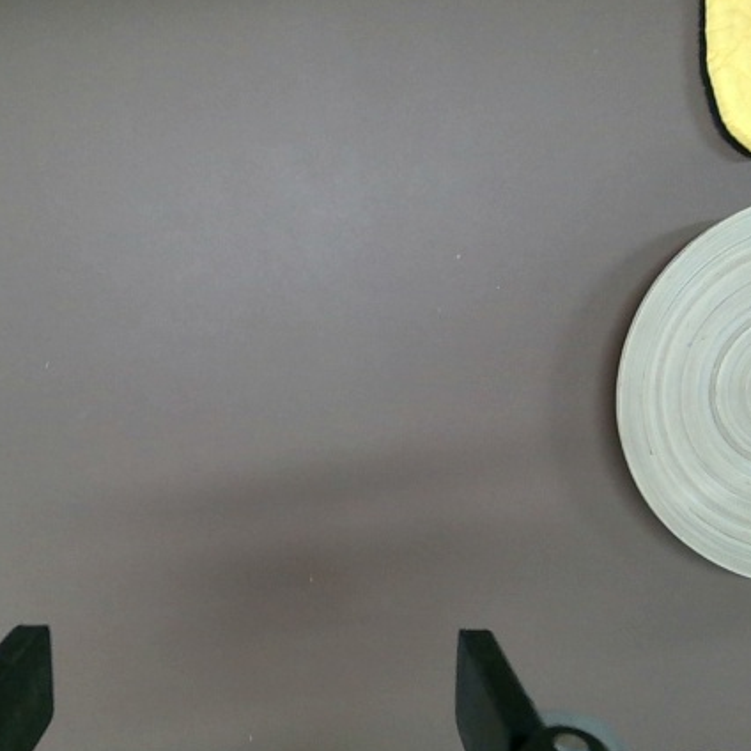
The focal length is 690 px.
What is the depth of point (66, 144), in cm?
54.5
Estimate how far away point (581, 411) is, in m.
0.55
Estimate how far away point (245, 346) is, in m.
0.55
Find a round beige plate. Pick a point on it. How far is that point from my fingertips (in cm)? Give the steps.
Where the fingertips would meet: pixel (258, 642), depth ≈ 16.4 cm
Round beige plate: pixel (723, 353), depth ≈ 52.5 cm
Ahead = object depth - fingertip depth = 52.5 - 16.4 = 36.1 cm
Right of the fingertips ≈ 33.6 cm
Down from the fingertips ≈ -8.5 cm
Total distance = √(ahead² + right² + down²) = √(36.1² + 33.6² + (-8.5)²) = 50.0 cm
